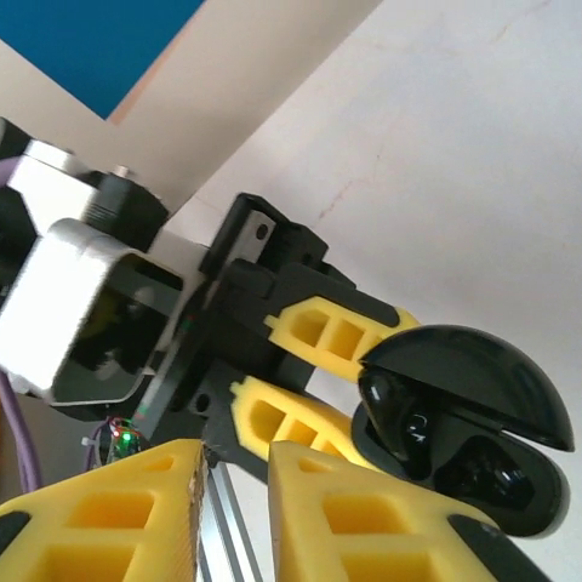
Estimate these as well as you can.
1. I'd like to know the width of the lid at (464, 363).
approximately 0.016 m
